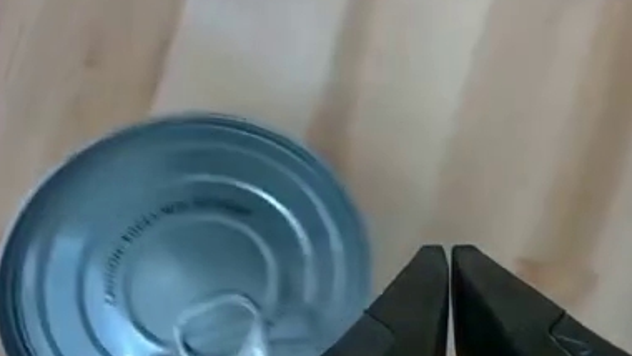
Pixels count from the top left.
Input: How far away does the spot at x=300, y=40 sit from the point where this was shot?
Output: 16.2 centimeters
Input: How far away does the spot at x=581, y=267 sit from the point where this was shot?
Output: 19.8 centimeters
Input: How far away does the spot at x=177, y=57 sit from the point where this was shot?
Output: 15.6 centimeters
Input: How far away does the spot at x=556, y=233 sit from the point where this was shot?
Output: 19.3 centimeters
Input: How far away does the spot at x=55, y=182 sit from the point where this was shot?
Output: 12.8 centimeters
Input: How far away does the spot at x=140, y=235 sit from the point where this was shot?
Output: 13.6 centimeters
